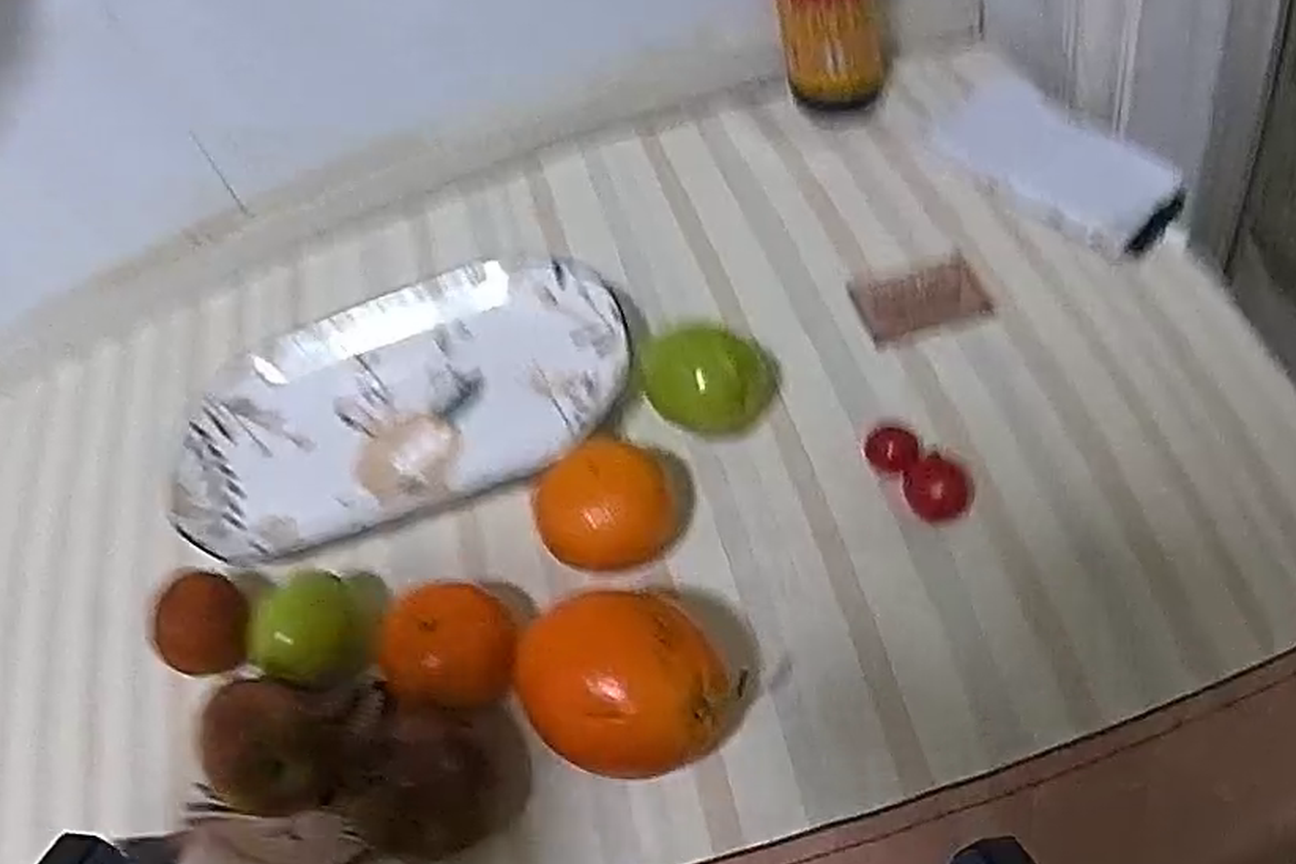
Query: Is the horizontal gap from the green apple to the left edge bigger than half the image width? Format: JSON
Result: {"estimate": "no"}
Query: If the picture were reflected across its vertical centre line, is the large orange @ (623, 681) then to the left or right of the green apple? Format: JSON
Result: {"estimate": "left"}
